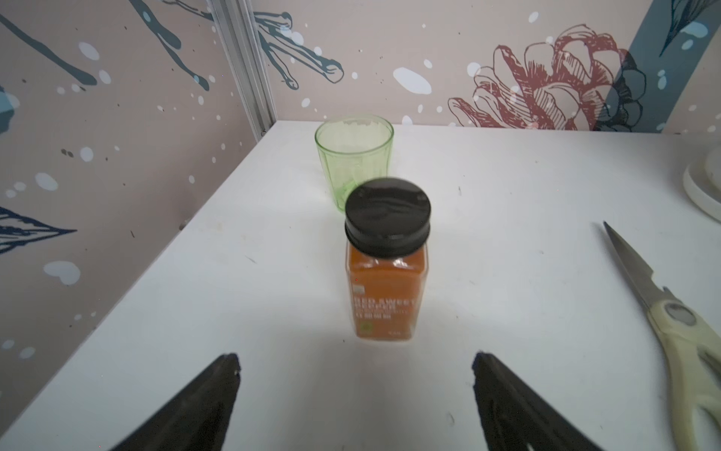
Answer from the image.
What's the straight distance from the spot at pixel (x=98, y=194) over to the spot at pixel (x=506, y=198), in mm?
421 millimeters
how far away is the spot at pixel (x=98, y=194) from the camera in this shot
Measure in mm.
253 millimeters
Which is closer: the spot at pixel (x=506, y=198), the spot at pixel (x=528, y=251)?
The spot at pixel (x=528, y=251)
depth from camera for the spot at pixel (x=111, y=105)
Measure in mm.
257 millimeters
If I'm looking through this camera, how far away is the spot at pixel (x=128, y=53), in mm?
267 millimeters
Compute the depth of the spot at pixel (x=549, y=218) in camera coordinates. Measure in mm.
250 millimeters
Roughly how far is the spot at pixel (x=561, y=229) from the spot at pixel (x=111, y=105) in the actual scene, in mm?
460 millimeters
